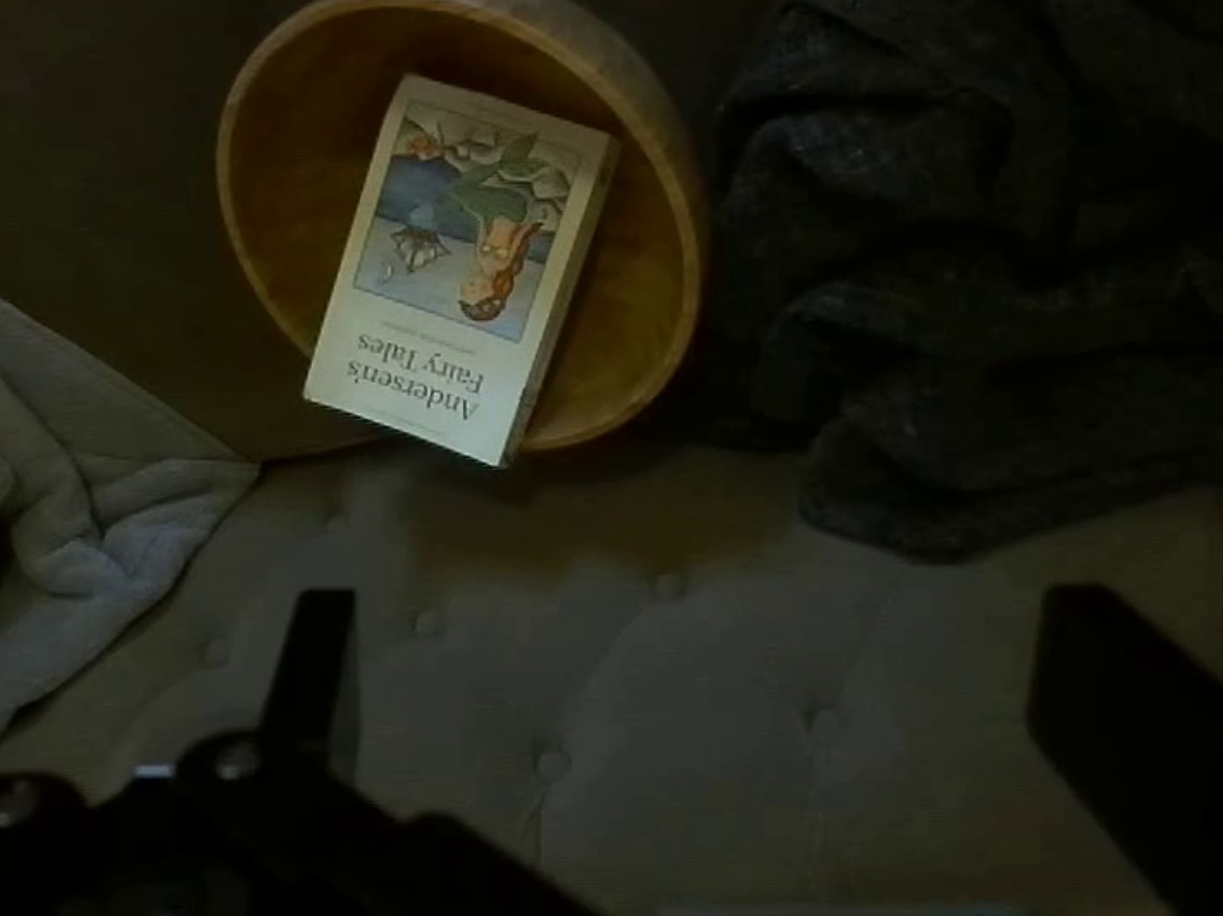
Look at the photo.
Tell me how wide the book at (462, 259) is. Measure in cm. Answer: 13.2
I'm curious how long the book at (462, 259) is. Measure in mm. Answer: 191
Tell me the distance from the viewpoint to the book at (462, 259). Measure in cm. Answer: 70.9
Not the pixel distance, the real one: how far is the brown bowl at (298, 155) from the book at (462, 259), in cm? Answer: 11.3
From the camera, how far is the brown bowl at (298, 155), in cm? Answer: 72.3
